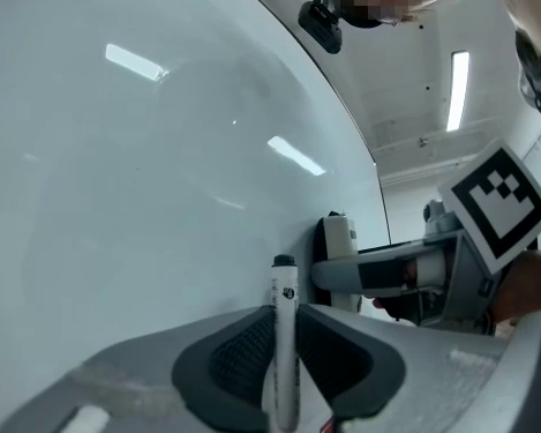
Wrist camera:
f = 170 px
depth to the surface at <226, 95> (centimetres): 12.6
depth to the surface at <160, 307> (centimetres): 7.3
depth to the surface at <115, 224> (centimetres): 6.5
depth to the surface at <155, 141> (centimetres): 8.2
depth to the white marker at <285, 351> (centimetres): 9.7
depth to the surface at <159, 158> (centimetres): 8.4
